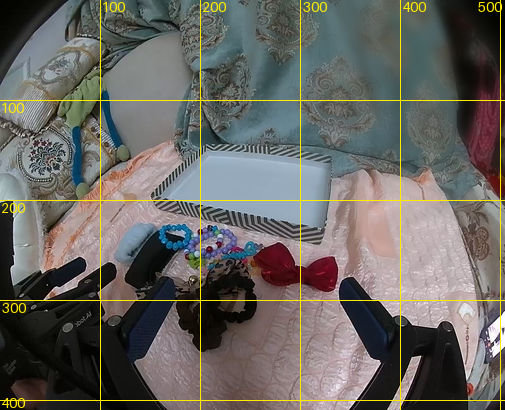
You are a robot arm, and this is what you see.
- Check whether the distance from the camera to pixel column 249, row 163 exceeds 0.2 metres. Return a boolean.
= true
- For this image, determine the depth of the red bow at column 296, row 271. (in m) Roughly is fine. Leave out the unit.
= 0.23
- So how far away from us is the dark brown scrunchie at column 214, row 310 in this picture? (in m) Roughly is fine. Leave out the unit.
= 0.19
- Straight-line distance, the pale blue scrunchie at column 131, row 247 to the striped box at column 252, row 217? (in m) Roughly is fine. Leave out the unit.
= 0.19
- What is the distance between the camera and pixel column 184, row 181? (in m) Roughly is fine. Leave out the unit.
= 0.43
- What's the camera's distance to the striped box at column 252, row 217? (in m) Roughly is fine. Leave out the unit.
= 0.28
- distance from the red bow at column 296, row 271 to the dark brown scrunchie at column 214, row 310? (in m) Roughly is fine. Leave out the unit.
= 0.11
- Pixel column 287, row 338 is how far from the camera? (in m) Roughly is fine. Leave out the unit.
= 0.18
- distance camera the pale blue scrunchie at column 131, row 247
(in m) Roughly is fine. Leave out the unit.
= 0.25
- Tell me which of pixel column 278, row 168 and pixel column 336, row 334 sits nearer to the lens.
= pixel column 336, row 334
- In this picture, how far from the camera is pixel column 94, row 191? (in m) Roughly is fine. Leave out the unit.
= 0.44
